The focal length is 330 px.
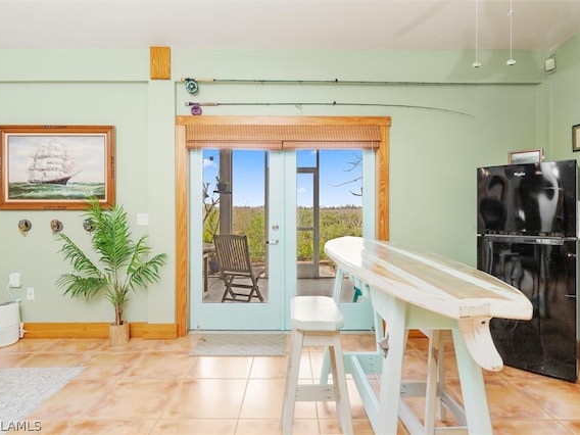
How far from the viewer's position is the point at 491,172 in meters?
2.63

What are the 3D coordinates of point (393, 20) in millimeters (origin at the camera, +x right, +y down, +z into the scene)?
(846, -1604, 2688)

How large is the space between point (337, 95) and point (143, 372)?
2904 millimetres

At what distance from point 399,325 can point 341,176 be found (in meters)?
2.35

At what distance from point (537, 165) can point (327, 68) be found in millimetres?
1960

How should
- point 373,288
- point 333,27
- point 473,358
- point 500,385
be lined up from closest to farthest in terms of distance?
point 473,358 → point 373,288 → point 500,385 → point 333,27

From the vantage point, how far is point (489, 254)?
8.60 ft

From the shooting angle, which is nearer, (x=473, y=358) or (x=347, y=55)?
(x=473, y=358)

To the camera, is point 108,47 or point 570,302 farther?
point 108,47

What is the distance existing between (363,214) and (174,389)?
7.25ft

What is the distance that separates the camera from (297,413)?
1.97 meters

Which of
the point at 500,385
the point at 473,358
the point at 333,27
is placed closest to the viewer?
the point at 473,358

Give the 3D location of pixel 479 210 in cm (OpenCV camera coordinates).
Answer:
(157, -5, 272)

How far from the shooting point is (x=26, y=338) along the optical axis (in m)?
3.18

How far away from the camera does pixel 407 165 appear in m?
3.21

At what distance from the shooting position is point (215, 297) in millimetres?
3330

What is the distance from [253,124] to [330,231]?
1298 mm

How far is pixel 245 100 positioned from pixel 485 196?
230 cm

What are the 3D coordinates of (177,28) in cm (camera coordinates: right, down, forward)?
(-96, -161, 283)

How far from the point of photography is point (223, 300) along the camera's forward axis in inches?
131

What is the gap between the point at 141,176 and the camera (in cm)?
326

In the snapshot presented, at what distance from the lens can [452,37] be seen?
2.93 m

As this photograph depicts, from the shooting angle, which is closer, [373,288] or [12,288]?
[373,288]
